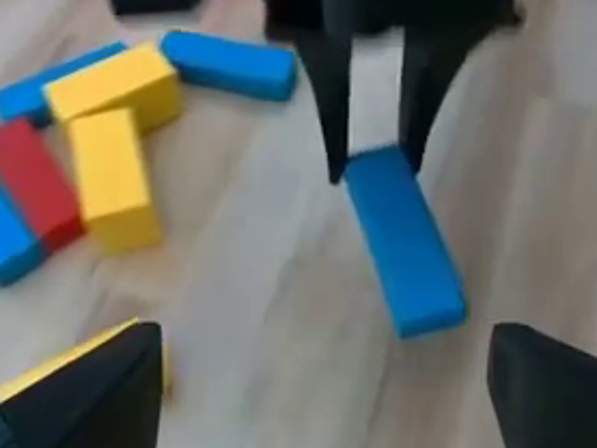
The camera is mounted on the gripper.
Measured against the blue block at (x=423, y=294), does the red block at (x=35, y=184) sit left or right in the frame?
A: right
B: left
B

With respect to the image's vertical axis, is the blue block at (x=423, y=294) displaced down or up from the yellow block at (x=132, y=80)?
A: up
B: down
B

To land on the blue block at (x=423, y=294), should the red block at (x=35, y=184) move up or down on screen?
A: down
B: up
A

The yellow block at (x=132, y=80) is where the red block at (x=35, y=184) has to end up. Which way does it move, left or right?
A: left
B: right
B

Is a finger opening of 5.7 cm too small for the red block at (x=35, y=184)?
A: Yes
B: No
B

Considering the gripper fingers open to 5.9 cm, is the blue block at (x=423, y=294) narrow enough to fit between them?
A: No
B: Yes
B

